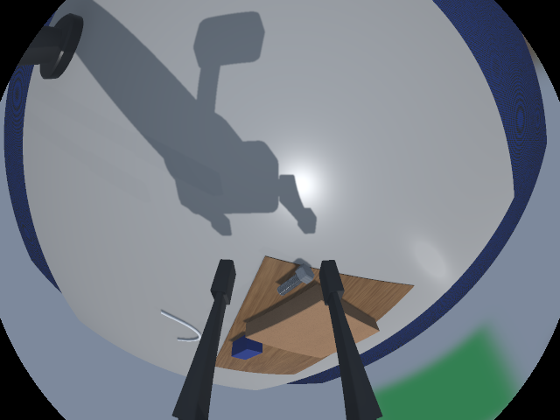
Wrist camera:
From this vantage point, how far off is the surface at (227, 195)? Reply in plain English.
155 millimetres, roughly.

I want to know how far the surface at (141, 86) is from the camera. Reply in plain English.
Somewhere near 103 millimetres.

How much distance lies between the bolt @ (297, 279) and the box @ (307, 325), point to point? Reply in plain English.
I'd say 89 millimetres.

Which sits further from the lens, the box @ (307, 325) or the surface at (268, 50)? Reply in plain English.
The box @ (307, 325) is further away.

